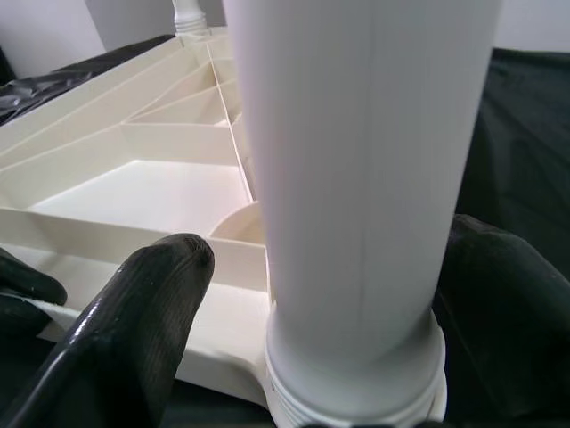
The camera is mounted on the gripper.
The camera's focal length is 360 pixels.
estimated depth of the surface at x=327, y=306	0.068m
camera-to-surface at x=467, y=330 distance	0.080m
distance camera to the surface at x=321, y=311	0.069m
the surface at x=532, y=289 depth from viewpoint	0.065m
